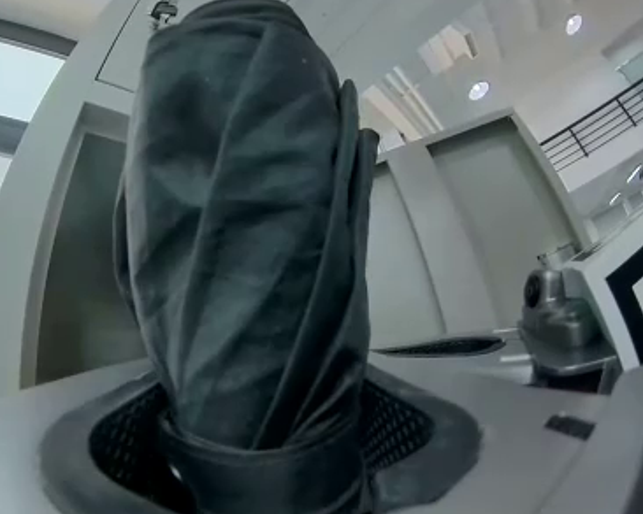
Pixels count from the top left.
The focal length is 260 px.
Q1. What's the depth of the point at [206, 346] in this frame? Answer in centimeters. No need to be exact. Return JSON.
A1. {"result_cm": 7}

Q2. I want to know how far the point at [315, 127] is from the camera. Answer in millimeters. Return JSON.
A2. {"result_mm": 76}

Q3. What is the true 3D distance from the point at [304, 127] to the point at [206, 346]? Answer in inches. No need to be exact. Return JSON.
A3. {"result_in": 3}

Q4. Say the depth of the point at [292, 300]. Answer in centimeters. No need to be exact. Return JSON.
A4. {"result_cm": 7}

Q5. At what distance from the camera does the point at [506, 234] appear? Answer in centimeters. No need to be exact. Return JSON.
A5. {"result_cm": 24}

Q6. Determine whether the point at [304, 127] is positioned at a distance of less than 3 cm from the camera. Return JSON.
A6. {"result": false}

